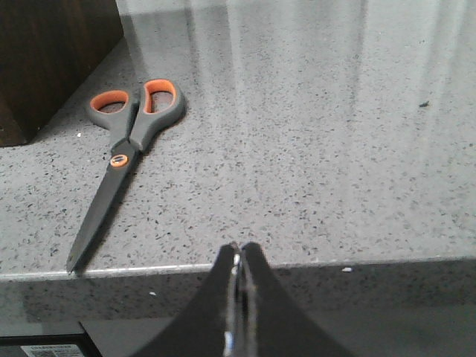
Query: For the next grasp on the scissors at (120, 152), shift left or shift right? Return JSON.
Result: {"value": "left"}
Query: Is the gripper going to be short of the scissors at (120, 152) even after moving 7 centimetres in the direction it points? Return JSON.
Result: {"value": true}
